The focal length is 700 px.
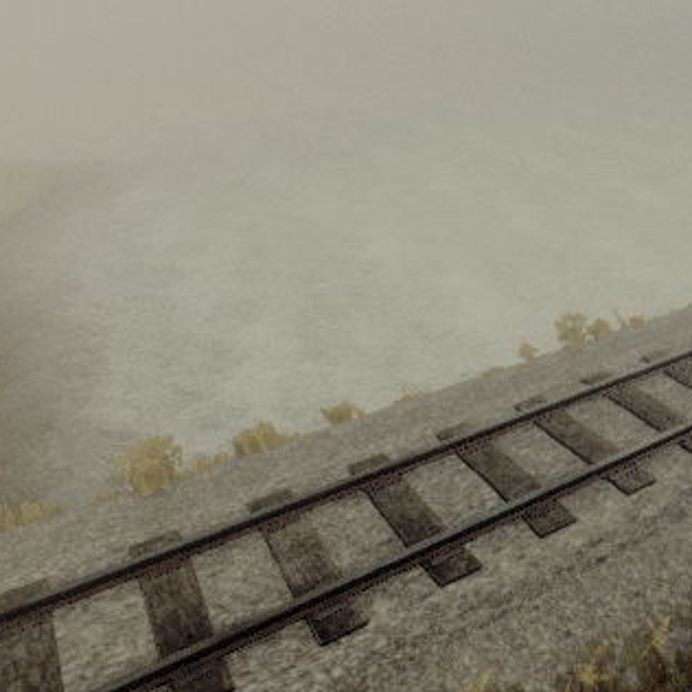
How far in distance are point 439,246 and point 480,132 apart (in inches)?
661

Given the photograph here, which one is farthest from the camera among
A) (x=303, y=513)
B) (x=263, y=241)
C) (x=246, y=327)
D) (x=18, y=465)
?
(x=263, y=241)

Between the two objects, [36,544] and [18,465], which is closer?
[36,544]

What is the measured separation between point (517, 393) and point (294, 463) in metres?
3.73

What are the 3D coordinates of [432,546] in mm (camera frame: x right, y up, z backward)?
(1050, -2273, -8186)

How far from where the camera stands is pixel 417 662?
7.29 m

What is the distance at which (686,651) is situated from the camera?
7.33 meters

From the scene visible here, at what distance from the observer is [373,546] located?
859 cm

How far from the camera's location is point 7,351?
15842 millimetres

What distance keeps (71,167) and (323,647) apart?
2810 cm

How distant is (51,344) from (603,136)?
2789cm

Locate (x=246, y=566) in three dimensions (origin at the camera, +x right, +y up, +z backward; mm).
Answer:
(-1060, -2491, -8576)

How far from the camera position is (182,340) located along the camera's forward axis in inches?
627

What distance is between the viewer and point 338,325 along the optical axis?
53.4 ft

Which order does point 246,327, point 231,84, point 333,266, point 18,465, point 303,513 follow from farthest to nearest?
point 231,84 → point 333,266 → point 246,327 → point 18,465 → point 303,513

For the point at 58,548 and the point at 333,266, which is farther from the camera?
the point at 333,266

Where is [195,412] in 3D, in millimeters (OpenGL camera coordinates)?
(-2554, -1130, -13280)

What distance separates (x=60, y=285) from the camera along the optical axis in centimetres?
1909

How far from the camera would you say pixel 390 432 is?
10862 mm

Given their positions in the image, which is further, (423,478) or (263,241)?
(263,241)

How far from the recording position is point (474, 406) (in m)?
11.2
